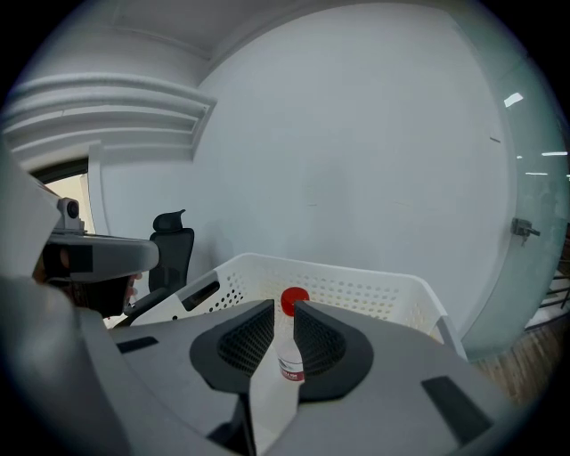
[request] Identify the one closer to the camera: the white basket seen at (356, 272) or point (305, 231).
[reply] white basket seen at (356, 272)
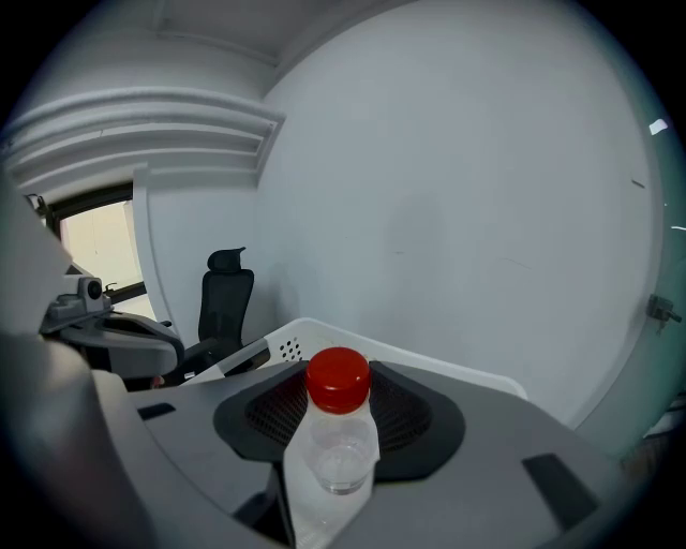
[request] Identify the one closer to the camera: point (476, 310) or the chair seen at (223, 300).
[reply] point (476, 310)
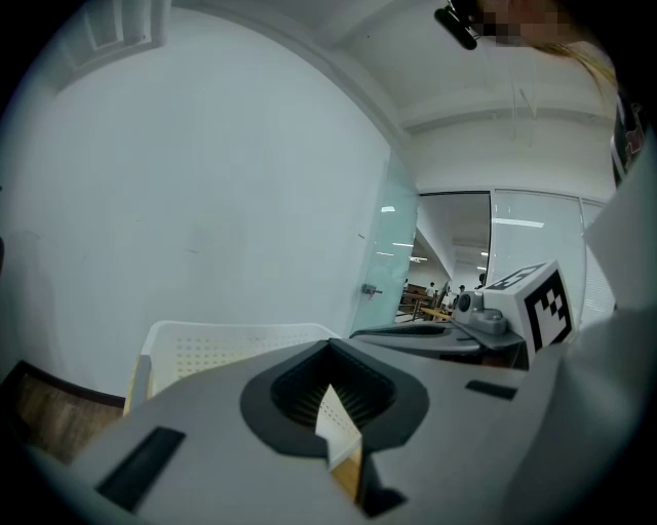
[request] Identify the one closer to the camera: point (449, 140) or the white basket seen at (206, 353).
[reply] white basket seen at (206, 353)
